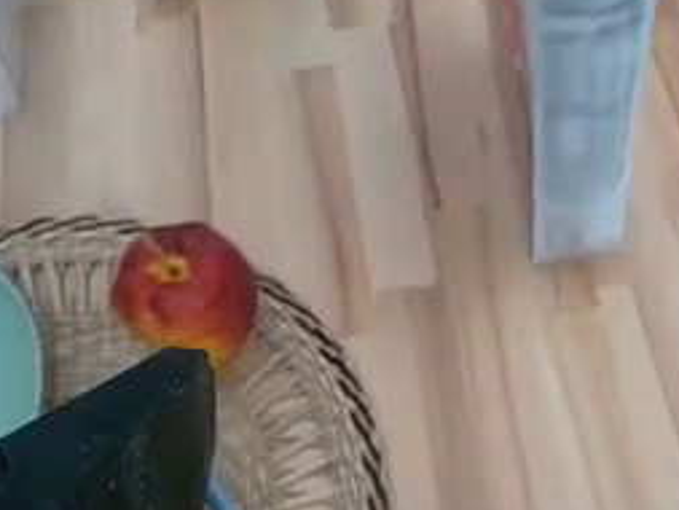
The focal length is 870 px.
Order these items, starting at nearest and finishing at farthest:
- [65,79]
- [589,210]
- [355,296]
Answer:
1. [589,210]
2. [355,296]
3. [65,79]

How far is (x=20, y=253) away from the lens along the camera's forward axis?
1.839ft

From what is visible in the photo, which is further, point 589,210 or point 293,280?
point 293,280

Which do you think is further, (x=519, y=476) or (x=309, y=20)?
(x=309, y=20)

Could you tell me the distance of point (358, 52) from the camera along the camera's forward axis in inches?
24.34

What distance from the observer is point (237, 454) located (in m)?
0.505

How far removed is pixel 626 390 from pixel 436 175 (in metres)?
0.182

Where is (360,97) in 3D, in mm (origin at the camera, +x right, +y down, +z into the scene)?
(16, -109, 602)

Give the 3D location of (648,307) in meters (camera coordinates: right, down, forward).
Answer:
(0.192, 0.033, 0.528)

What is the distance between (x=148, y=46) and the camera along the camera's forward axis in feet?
2.065

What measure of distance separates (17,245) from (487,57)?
33.8cm

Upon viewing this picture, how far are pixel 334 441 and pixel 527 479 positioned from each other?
112 millimetres

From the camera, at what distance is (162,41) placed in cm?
63.0

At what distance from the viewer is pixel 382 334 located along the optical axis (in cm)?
53.1

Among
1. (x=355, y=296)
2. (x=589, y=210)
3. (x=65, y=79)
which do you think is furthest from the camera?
(x=65, y=79)

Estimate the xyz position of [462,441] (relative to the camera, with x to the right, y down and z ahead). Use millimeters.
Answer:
(72, 107, 502)

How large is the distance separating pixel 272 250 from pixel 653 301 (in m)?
0.241

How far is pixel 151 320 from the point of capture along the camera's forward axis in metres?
0.466

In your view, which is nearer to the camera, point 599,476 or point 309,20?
point 599,476

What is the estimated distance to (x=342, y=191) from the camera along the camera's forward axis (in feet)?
1.877

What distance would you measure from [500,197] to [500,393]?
0.131 m

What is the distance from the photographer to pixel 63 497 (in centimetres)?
7.1

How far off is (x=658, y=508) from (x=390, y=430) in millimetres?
158
